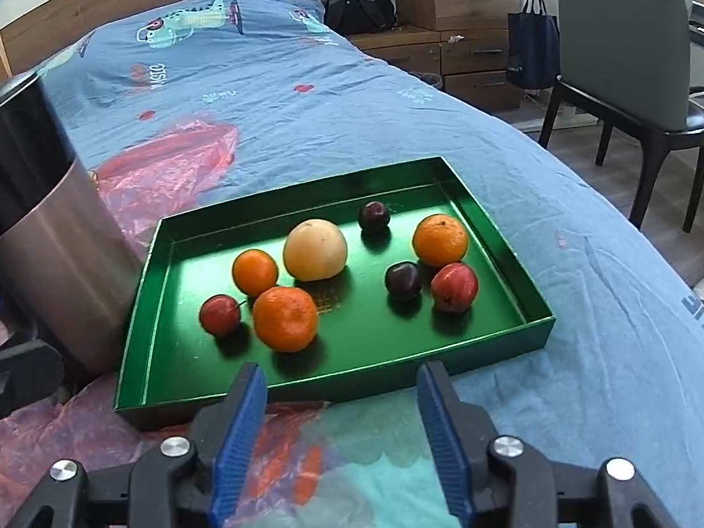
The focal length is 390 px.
If I drag the orange at (282, 312) straight away from the red apple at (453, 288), which way does it move in the image, left or right? Left.
Is it a mistake to think the green tray at (371, 343) is larger in real life than the orange at (282, 312)? No.
Which one is the better candidate to be covered up by placing the other over it, the green tray at (371, 343) or the red apple? The red apple.
Using only one horizontal arrow key, which one, right or left, walks a crosshair from the red apple onto the orange at (282, 312)? Left.
